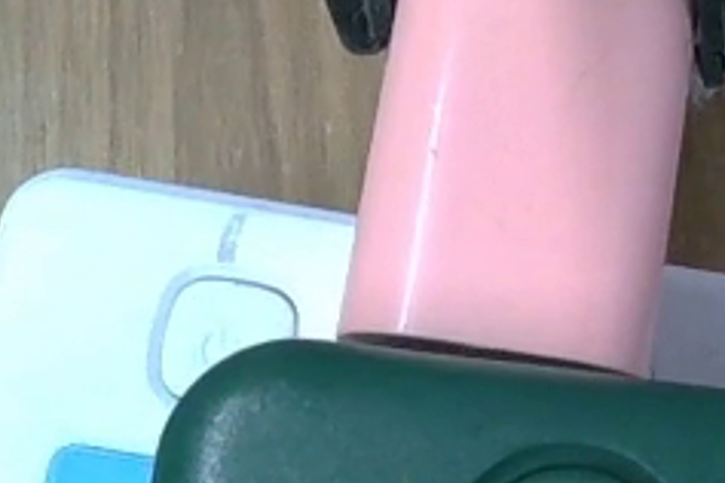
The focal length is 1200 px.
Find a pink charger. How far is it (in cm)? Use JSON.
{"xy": [536, 71], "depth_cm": 9.9}
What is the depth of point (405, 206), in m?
0.098
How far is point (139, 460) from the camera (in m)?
0.136
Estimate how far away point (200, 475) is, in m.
0.076
